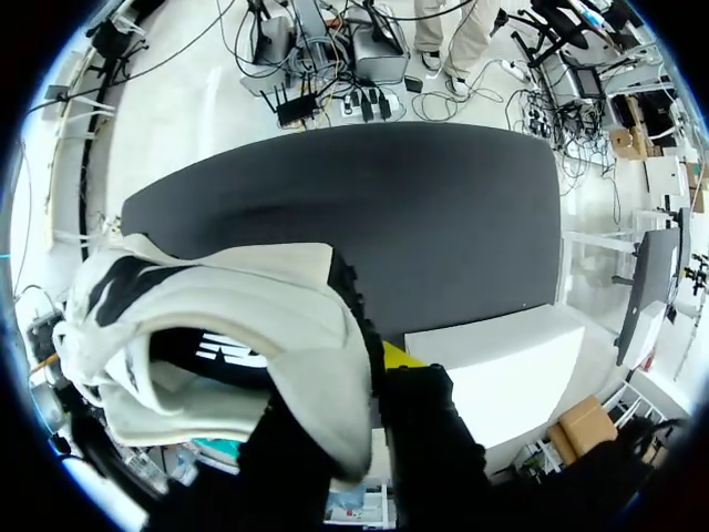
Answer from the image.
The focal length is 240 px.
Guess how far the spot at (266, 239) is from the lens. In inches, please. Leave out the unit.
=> 16.4
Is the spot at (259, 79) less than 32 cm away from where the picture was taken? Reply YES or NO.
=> NO.
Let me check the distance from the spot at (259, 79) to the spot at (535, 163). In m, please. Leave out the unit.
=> 1.076
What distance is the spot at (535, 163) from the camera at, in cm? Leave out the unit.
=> 36.9
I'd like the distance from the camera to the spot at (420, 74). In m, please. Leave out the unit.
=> 0.975
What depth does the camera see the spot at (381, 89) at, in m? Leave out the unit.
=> 0.889
